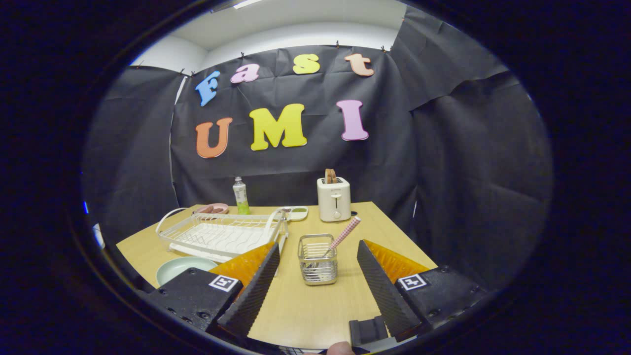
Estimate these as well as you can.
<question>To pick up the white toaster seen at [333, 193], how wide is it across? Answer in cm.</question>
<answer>12.3 cm</answer>
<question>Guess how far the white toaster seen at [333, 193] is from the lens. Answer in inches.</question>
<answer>22.9 in</answer>
